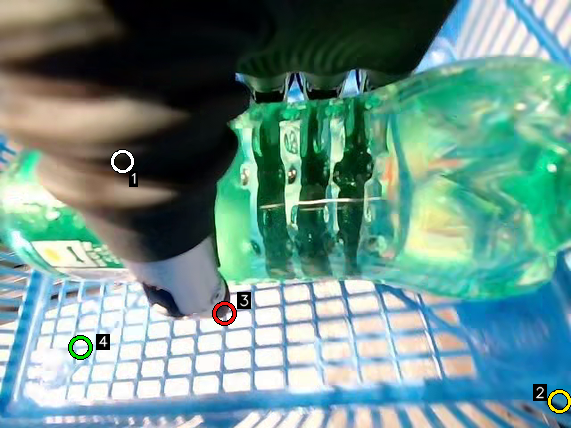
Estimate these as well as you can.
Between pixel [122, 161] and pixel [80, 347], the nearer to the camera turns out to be pixel [122, 161].
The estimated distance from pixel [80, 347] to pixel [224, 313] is 8.6 in.
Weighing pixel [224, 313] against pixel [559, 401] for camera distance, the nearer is pixel [224, 313].
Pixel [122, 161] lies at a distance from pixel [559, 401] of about 9.1 in.
